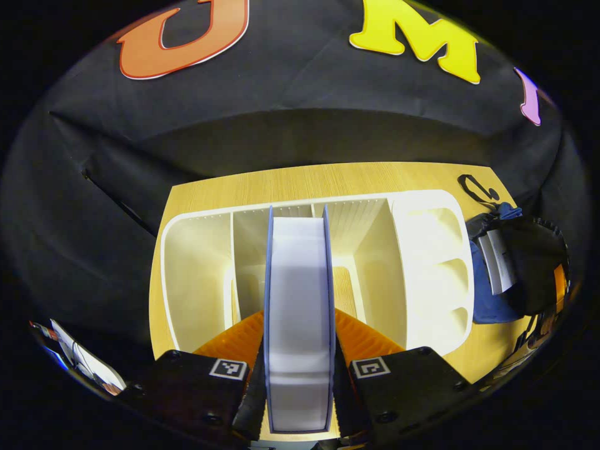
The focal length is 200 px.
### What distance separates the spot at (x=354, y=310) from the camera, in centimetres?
Maybe 30.2 centimetres.

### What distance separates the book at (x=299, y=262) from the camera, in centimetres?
Maybe 13.0 centimetres.

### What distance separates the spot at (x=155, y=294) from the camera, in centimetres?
Maybe 32.2 centimetres.

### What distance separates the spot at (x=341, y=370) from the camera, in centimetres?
Maybe 6.7 centimetres.

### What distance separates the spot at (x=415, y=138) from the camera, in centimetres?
Maybe 39.9 centimetres.

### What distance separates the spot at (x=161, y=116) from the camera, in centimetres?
Maybe 26.4 centimetres.

